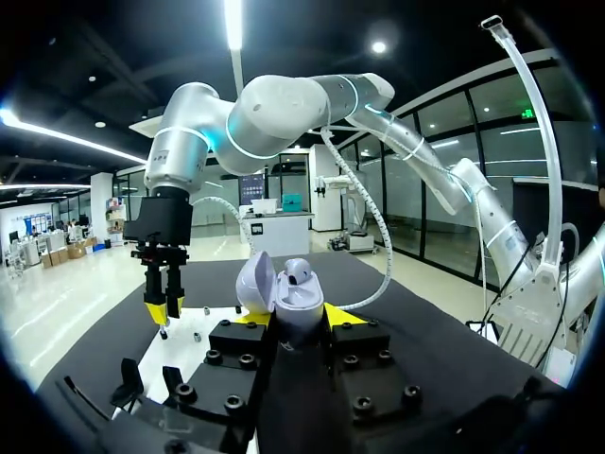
**Question:** what depth is the spot at pixel x=226, y=240 at
Report lengths in meters. Digits only.
**Answer:** 4.24

**Question:** Would you say the spot at pixel x=260, y=227 sits under 4m away from the camera? Write 1 for yes and 0 for no.
**Answer:** 1

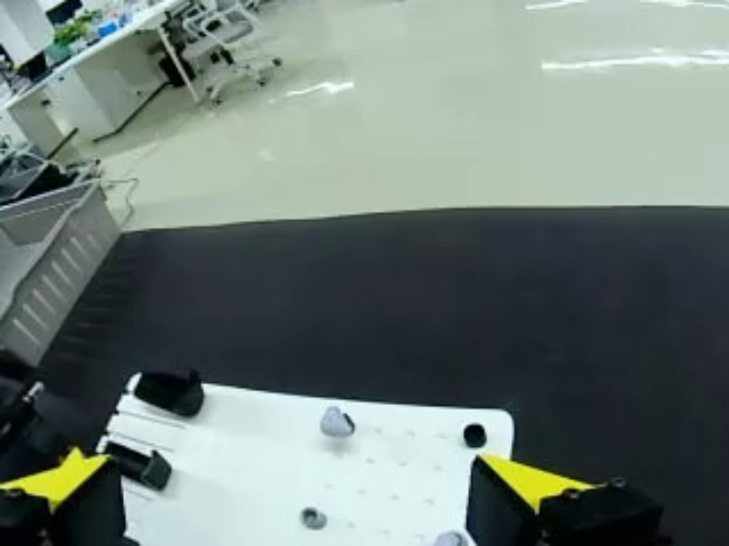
**Question:** what depth is the spot at pixel x=403, y=318 at
Report lengths in meters. Digits only.
**Answer:** 0.34

**Question:** Would you say the spot at pixel x=327, y=58 sits under 1m away from the camera? Write 1 for yes and 0 for no.
**Answer:** 0

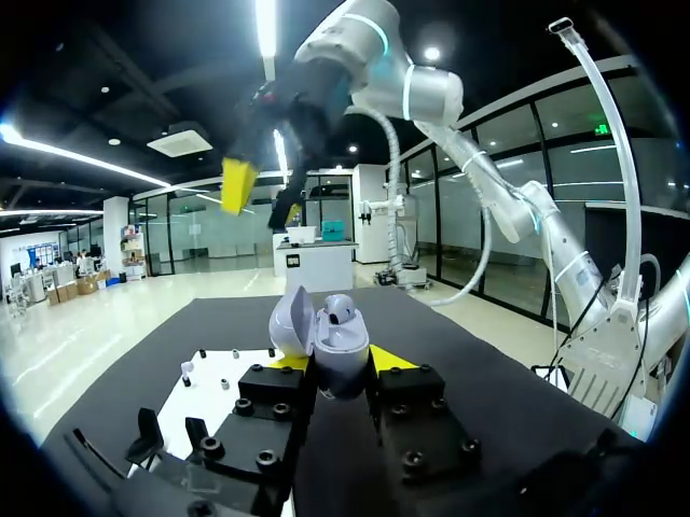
**Question:** what depth is the spot at pixel x=182, y=277 at
Report lengths in meters. Digits only.
**Answer:** 4.13

**Question:** Would you say the spot at pixel x=495, y=288 sits under 5.6m away from the camera? Write 1 for yes and 0 for no.
**Answer:** 1

